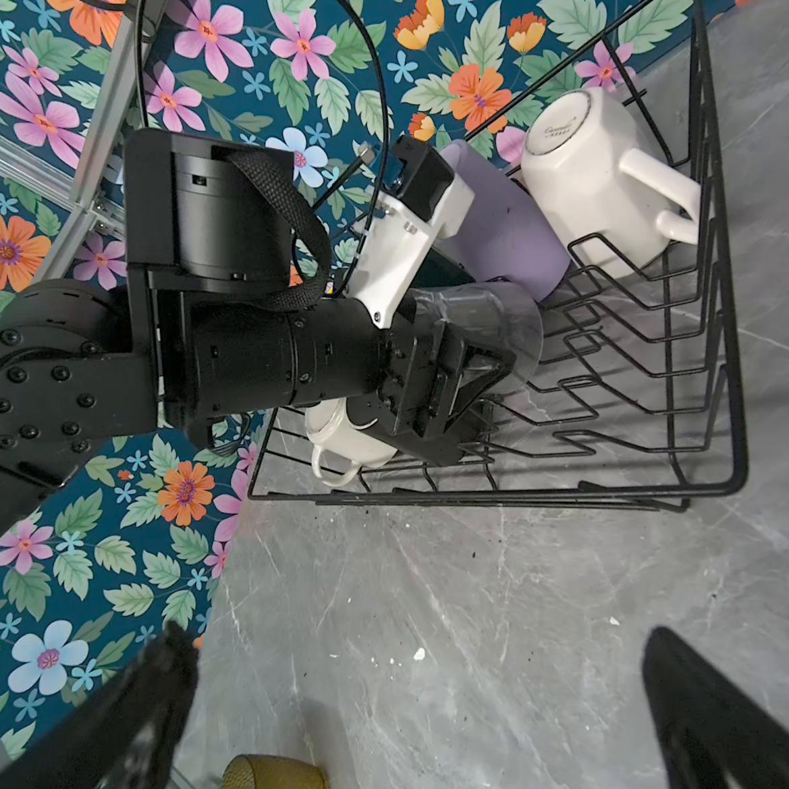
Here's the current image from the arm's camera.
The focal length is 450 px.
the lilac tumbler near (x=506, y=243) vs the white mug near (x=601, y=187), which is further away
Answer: lilac tumbler
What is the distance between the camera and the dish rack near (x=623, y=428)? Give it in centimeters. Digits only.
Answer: 33.4
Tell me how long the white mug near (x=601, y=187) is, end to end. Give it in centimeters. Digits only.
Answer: 12.6
